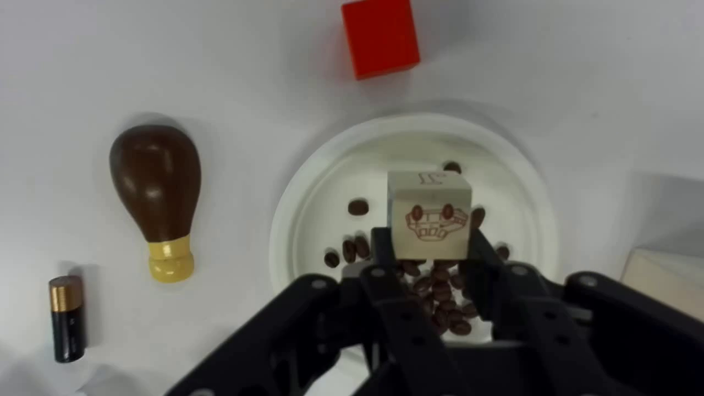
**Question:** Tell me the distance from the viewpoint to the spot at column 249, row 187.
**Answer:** Approx. 21.6 cm

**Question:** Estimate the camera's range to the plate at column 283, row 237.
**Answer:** Approx. 21.3 cm

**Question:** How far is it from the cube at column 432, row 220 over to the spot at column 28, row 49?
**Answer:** Approx. 21.5 cm

